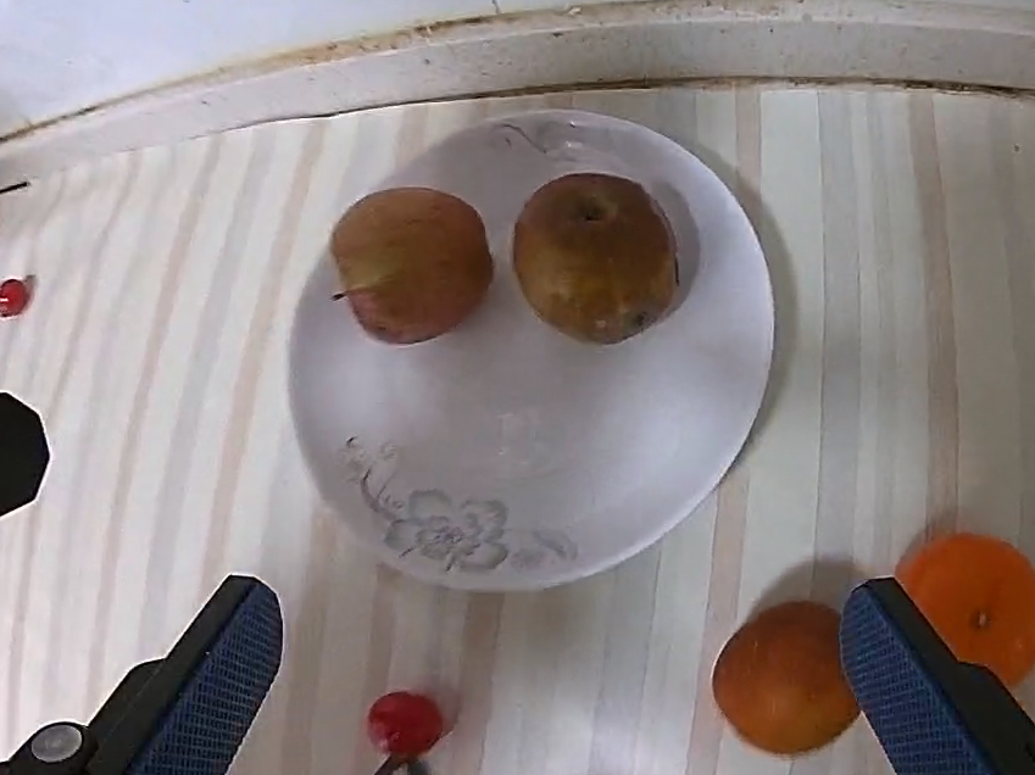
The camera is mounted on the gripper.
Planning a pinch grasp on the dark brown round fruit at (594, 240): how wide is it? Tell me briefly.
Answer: It measures about 2.3 inches.
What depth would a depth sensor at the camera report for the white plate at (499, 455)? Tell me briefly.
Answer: Its depth is about 12.2 inches.
